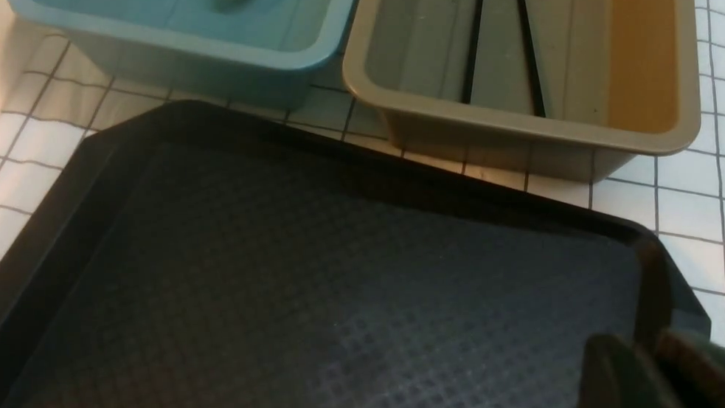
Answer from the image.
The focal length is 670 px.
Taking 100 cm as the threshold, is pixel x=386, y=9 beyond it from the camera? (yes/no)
no
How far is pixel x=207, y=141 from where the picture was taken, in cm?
Roughly 50.7 cm from the viewpoint.
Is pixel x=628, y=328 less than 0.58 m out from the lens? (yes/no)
yes
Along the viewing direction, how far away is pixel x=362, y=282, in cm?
Estimated at 44.8 cm.
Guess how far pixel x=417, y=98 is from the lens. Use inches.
Roughly 16.6 in from the viewpoint.
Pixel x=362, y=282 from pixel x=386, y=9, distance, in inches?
Around 7.8 in.
